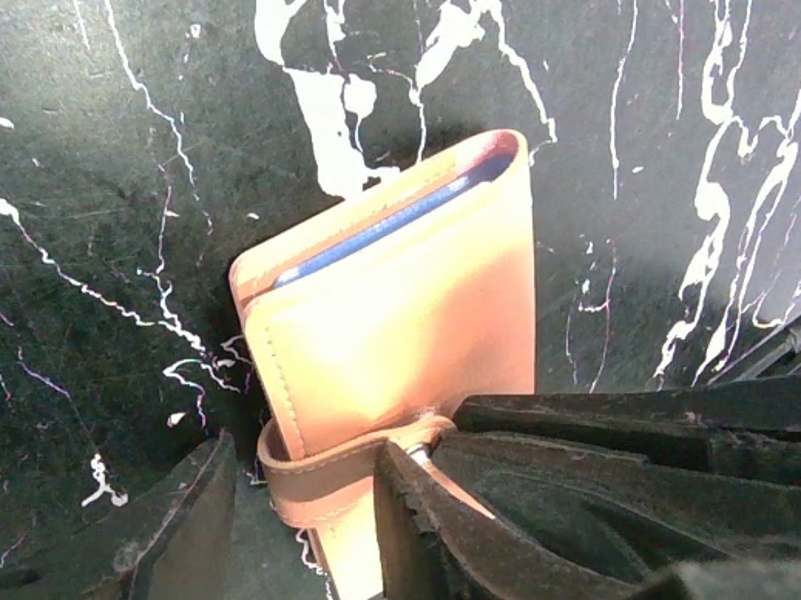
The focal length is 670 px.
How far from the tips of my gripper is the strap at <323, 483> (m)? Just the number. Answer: 0.010
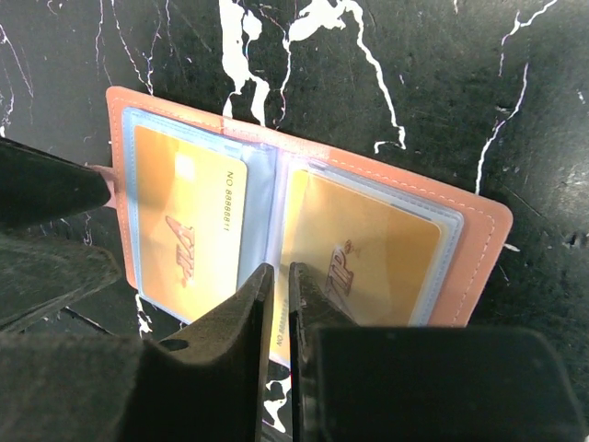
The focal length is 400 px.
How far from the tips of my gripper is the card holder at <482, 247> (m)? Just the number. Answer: 0.070
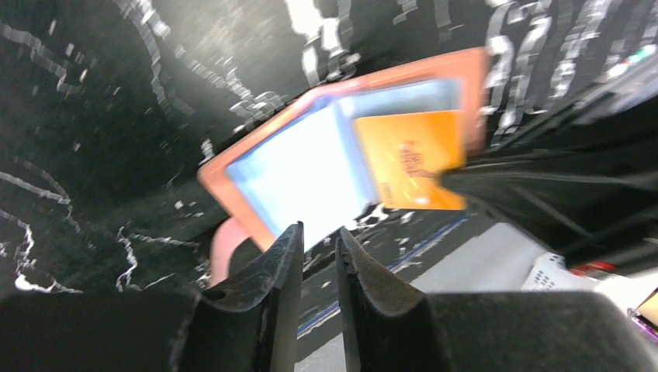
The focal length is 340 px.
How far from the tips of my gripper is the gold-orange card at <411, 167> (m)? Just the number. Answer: 0.081
